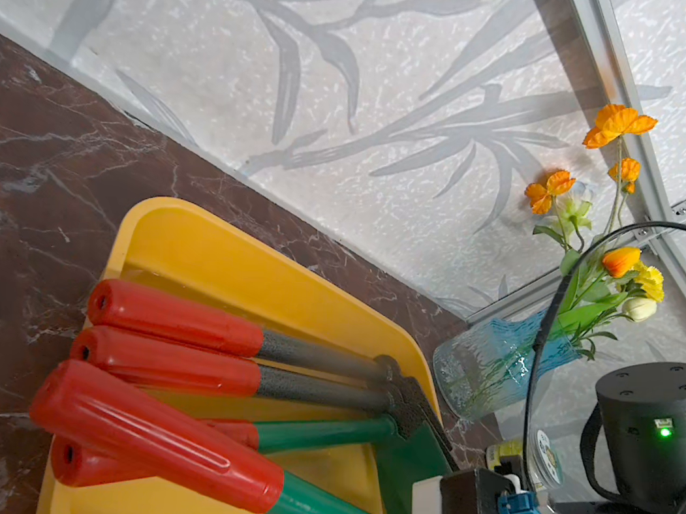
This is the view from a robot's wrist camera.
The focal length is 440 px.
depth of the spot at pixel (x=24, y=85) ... 0.37 m
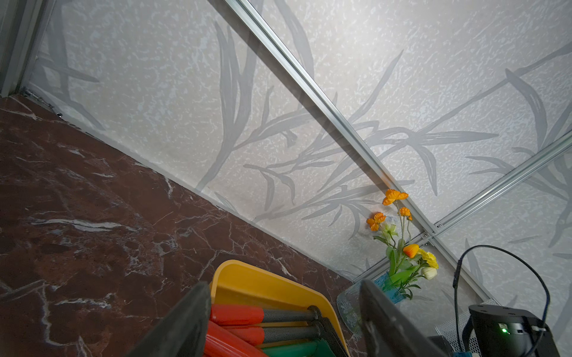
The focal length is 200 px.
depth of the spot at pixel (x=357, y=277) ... 0.93 m
